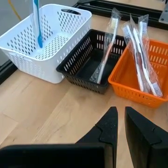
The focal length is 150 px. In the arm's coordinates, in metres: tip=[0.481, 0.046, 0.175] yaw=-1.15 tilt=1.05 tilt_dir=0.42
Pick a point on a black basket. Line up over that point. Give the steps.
Black basket: at (91, 61)
Spot straight below the gripper: (112, 166)
Error right in the image ≈ -0.048 m
Error up in the image ≈ 0.240 m
Image right, in the arm's axes = (cos(yaw), sin(yaw)) = (cos(-1.15), sin(-1.15)) = (0.408, -0.913)
Image up, in the arm's axes = (-sin(yaw), cos(yaw)) = (0.913, 0.408)
Move = error right * image right + error up * image up = -0.048 * (0.408, -0.913) + 0.240 * (0.913, 0.408) = (0.200, 0.142) m
New position = tip + move = (0.481, 0.046) + (0.200, 0.142) = (0.681, 0.188) m
Distance to move = sqrt(0.200^2 + 0.142^2) = 0.245 m
Lined up to begin with (within 0.02 m)? 0.245 >= 0.02, so no
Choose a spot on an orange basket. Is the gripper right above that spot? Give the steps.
Orange basket: at (166, 70)
Spot straight below the gripper: (112, 166)
Error right in the image ≈ 0.132 m
Error up in the image ≈ 0.200 m
Image right, in the arm's axes = (cos(yaw), sin(yaw)) = (cos(-1.15), sin(-1.15)) = (0.408, -0.913)
Image up, in the arm's axes = (-sin(yaw), cos(yaw)) = (0.913, 0.408)
Move = error right * image right + error up * image up = 0.132 * (0.408, -0.913) + 0.200 * (0.913, 0.408) = (0.236, -0.039) m
New position = tip + move = (0.481, 0.046) + (0.236, -0.039) = (0.717, 0.007) m
Distance to move = sqrt(0.236^2 + (-0.039)^2) = 0.239 m
Lined up (within 0.02 m)? 0.239 >= 0.02, so no
